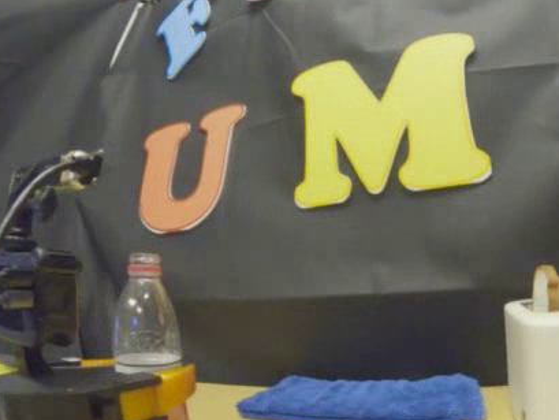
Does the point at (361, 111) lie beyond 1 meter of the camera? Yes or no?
No.

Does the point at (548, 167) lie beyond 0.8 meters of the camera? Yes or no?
No.

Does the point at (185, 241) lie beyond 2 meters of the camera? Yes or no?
No.

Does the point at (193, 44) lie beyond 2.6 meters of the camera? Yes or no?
No.

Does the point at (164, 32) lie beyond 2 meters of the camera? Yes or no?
No.

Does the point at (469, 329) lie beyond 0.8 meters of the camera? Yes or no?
No.

